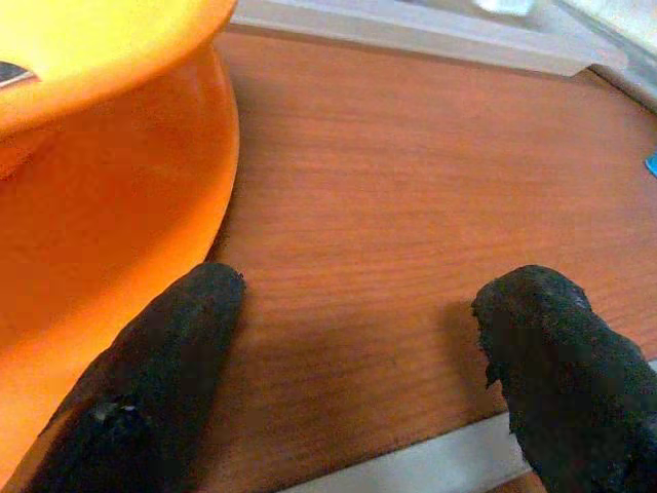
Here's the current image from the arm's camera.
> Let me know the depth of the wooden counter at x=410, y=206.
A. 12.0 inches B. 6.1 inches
B.
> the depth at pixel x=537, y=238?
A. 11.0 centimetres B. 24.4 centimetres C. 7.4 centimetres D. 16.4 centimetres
D.
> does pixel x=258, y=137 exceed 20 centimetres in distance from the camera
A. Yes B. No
B.
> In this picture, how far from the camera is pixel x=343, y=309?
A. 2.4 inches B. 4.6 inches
B.
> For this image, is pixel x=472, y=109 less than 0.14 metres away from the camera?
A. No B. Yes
A.
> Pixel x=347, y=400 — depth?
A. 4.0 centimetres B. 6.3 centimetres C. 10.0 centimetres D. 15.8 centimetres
C.
